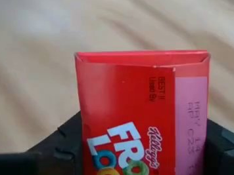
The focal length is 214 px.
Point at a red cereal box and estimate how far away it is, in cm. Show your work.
Position in the image: (142, 122)
Edges: (82, 121), (206, 121)
Apparent size = 206 - 82 = 124 px
True size ≈ 4.1 cm
Distance = focal length × true size / apparent size = 214 × 4.1 / 124 = 7.1 cm
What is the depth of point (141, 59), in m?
0.066
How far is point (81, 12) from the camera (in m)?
0.345
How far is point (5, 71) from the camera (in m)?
0.375
